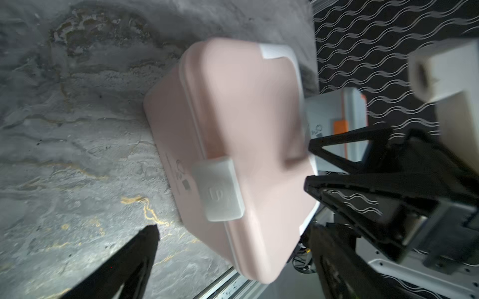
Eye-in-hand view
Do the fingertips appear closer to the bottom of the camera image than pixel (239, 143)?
Yes.
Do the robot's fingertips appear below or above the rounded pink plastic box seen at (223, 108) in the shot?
Below.
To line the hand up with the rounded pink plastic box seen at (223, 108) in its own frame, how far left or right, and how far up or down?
Left 9 mm and up 51 mm.
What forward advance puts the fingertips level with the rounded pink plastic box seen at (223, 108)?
64 mm.
